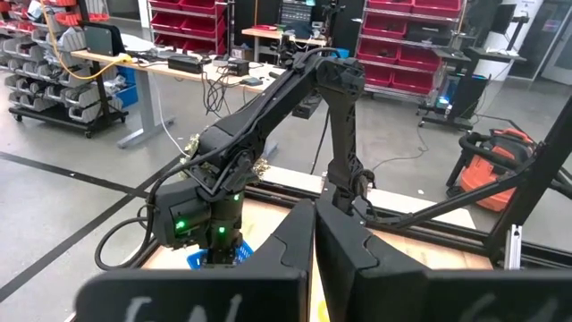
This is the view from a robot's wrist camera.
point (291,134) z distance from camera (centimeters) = 319
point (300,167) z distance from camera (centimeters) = 263
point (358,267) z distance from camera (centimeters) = 6
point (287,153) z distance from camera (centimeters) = 282
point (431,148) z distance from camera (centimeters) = 326
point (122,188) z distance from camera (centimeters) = 218
